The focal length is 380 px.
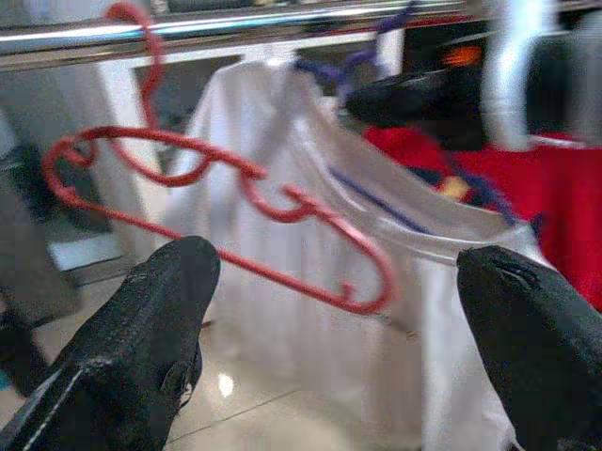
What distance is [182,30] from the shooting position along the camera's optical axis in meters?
0.23

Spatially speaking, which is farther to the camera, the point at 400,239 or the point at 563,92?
the point at 400,239

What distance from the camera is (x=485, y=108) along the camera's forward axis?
0.617ft

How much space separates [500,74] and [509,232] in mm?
103

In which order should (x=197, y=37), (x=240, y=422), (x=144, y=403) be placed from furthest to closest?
1. (x=240, y=422)
2. (x=197, y=37)
3. (x=144, y=403)

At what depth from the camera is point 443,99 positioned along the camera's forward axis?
0.662 feet

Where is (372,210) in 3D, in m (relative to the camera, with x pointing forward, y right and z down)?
(0.315, 0.055, -0.013)

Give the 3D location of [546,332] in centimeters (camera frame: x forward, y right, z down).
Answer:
(6.7, 4.2, 1.8)

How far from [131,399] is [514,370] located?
2.78 inches

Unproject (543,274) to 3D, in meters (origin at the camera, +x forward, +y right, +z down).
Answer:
(0.077, 0.048, 0.010)

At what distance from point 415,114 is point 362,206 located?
11.8cm

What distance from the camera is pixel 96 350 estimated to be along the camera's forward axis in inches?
2.32

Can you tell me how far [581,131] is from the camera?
0.584 feet

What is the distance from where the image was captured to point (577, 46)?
0.551 ft

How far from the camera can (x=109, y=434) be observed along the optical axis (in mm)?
61

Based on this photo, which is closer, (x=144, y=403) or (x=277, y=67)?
(x=144, y=403)

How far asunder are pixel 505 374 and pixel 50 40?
9.77 inches

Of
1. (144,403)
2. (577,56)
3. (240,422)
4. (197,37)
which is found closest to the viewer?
(144,403)

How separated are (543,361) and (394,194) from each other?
0.812ft

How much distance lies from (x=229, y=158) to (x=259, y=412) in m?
0.88

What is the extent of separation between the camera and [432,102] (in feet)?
0.67

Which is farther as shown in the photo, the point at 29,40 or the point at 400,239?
the point at 400,239

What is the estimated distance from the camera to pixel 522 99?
0.600 feet
